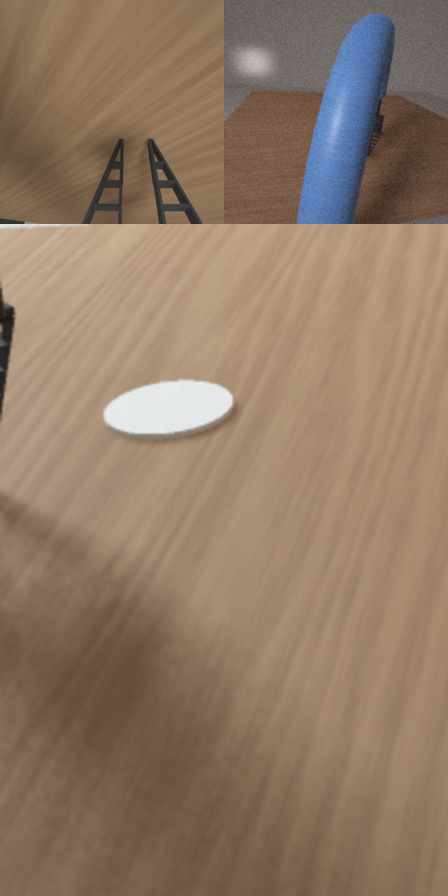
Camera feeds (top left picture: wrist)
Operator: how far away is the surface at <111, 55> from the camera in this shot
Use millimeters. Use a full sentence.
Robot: The surface at <111, 55> sits 77mm from the camera.
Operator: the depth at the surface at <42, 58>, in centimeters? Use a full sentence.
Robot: The z-distance from the camera to the surface at <42, 58> is 8.3cm.
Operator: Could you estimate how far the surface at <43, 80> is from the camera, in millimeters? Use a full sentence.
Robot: The distance from the camera to the surface at <43, 80> is 93mm.
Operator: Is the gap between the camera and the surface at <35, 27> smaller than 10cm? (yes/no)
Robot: yes
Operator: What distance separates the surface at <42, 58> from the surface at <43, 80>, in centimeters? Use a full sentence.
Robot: The estimated distance from the surface at <43, 80> to the surface at <42, 58> is 1.6cm.
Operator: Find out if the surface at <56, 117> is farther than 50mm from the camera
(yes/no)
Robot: yes
